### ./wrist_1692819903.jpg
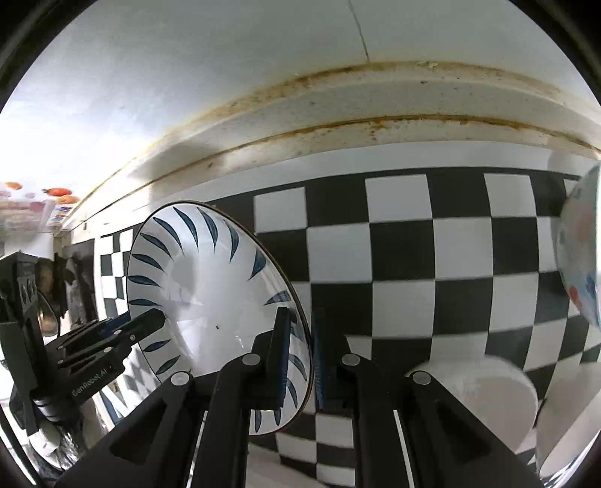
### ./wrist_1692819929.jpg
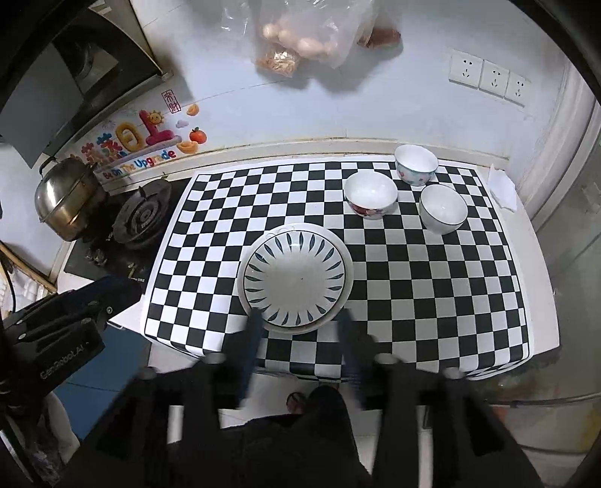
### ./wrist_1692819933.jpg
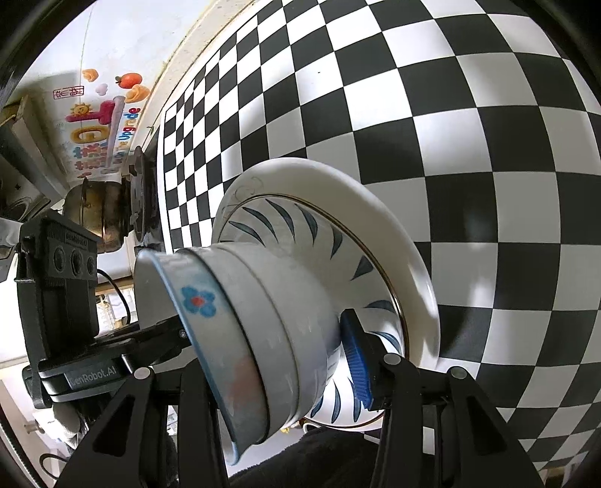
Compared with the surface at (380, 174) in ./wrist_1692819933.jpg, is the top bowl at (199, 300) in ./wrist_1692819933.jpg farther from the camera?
no
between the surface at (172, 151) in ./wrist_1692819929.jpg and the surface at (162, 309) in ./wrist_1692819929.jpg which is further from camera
the surface at (172, 151) in ./wrist_1692819929.jpg
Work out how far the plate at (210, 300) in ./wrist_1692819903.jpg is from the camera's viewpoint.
15.7 cm
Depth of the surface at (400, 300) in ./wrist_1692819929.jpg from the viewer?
37.3 cm
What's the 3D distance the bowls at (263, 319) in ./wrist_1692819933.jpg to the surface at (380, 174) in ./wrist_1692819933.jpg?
10.7 cm
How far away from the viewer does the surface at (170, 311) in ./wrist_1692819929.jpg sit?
43.7 cm
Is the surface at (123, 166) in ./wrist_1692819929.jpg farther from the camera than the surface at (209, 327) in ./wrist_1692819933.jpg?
yes
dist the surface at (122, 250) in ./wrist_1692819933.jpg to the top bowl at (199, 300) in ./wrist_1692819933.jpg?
119.8 cm
